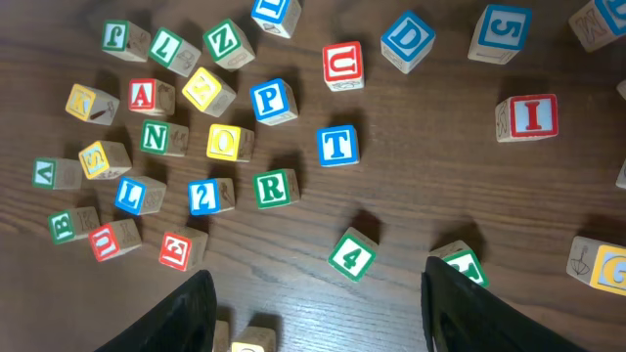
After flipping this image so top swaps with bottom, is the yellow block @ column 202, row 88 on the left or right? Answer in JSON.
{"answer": "left"}
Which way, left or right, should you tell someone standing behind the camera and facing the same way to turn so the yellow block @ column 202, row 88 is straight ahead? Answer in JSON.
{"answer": "left"}
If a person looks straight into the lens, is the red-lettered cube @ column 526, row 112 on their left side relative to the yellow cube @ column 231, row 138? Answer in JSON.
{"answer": "yes"}
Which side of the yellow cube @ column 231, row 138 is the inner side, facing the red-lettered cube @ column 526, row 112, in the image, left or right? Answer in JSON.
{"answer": "right"}
